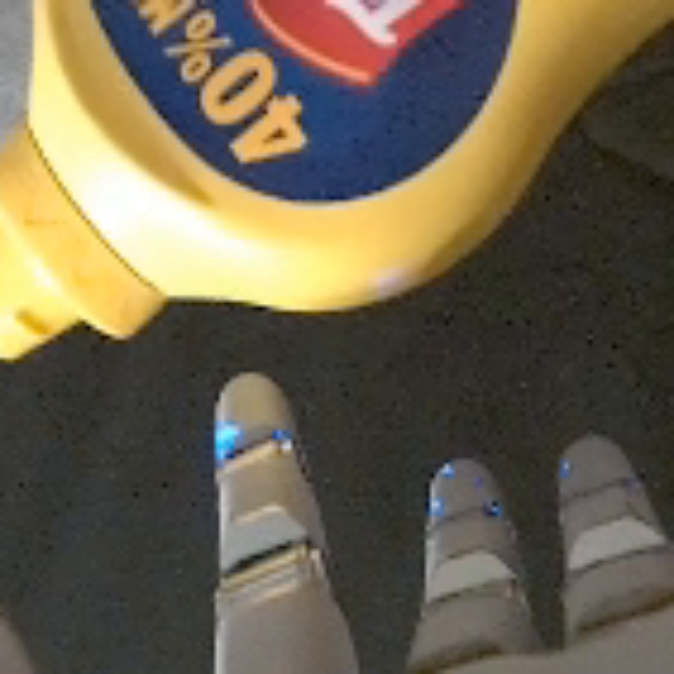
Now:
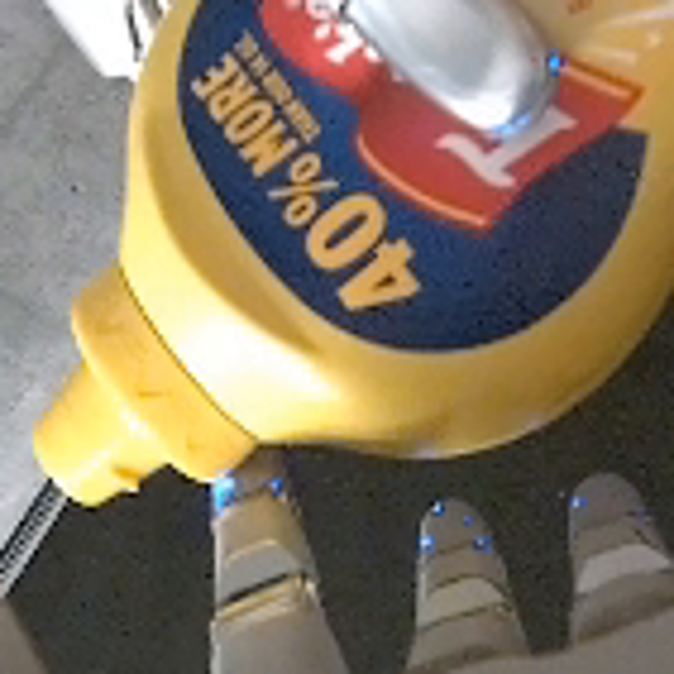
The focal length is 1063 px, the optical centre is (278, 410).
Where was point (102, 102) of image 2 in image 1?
out of view
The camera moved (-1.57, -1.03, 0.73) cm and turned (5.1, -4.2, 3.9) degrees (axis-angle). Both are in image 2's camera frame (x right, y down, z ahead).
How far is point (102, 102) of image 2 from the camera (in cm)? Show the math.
Match in image 1: out of view, so can't triangulate
Estimated depth: about 93.6 cm
